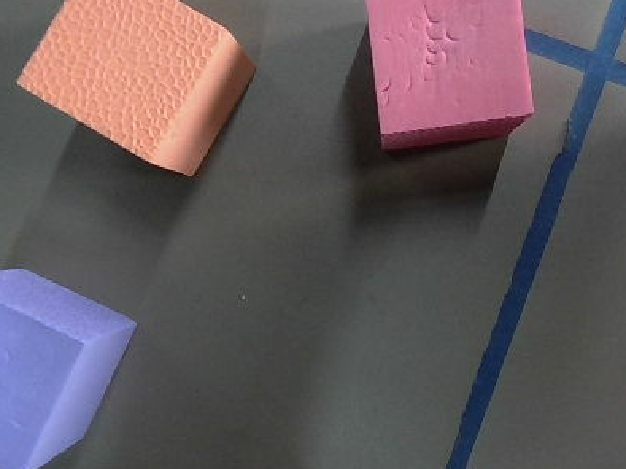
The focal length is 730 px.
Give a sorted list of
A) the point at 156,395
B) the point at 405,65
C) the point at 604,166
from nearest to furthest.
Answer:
the point at 405,65, the point at 604,166, the point at 156,395

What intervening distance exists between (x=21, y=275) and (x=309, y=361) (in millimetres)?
133

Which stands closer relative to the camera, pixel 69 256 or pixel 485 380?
pixel 485 380

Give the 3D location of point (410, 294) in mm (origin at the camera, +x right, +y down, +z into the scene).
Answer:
(45, 28, 337)

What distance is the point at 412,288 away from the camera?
0.337 meters

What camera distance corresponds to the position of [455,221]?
1.097 feet

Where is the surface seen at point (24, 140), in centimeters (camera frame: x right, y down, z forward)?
(-13.3, -4.4, 35.7)

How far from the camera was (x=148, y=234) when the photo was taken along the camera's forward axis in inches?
13.81

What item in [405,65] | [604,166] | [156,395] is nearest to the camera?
[405,65]

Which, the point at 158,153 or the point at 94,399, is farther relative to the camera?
the point at 94,399

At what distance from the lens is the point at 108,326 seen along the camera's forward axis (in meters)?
0.326

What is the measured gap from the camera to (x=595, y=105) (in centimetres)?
32.7

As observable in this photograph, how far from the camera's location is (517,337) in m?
0.331

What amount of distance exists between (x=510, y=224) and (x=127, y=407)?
0.645 ft

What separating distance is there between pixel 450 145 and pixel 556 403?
5.06 inches

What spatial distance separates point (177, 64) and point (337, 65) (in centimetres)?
8.3

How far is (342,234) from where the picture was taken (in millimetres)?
340

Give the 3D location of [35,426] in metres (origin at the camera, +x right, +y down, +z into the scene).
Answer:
(-0.106, 0.074, 0.296)

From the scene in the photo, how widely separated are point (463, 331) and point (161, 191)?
154 mm

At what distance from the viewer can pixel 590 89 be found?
32.7cm

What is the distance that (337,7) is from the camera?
0.340 meters

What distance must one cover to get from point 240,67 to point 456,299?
14.2 cm
